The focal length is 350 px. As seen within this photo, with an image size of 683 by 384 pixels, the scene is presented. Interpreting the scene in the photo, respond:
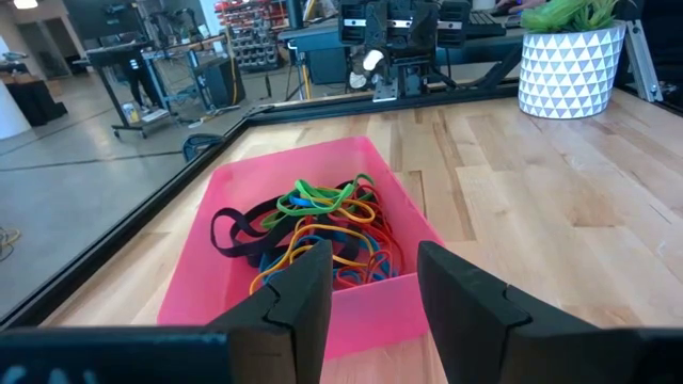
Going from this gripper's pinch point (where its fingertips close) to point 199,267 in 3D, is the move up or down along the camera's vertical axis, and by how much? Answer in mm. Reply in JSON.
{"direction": "down", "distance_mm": 40}

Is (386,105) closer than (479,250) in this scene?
No

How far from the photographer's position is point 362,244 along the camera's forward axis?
0.309 meters

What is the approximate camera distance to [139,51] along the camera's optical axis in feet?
10.596

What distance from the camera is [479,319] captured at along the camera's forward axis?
0.221 ft

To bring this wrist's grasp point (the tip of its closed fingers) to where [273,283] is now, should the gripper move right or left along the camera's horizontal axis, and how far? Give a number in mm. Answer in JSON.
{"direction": "left", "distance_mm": 26}

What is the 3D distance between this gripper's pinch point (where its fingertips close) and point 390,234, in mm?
213

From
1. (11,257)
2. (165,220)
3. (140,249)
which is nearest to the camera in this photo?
(140,249)

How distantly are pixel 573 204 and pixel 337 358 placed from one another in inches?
11.95

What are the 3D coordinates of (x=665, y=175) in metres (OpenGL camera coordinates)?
(0.368, 0.023, -0.392)

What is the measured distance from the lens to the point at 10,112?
3.556 metres

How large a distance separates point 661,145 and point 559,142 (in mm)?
113

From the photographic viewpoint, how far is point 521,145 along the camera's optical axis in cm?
49.5

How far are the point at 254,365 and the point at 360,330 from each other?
0.210 metres

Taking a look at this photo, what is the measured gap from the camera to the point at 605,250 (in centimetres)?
31.5

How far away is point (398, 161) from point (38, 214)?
2601mm

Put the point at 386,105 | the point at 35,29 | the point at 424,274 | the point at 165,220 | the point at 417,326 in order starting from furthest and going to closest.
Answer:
the point at 35,29
the point at 386,105
the point at 165,220
the point at 417,326
the point at 424,274

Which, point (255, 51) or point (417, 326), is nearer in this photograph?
point (417, 326)

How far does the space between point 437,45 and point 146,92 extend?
3564 mm

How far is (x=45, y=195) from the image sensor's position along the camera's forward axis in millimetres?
2352

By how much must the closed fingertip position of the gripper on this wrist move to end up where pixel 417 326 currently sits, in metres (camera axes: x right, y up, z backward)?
(0.043, -0.076, -0.139)

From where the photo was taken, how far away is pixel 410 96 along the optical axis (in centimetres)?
72.9

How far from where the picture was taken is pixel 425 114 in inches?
25.17

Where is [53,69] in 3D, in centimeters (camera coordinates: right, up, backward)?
(-356.7, 154.3, -419.5)

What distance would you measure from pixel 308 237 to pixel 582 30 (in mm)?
548

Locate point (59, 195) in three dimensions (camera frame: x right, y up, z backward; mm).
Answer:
(-1936, -2, -2318)

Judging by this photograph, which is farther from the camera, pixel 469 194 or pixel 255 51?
pixel 255 51
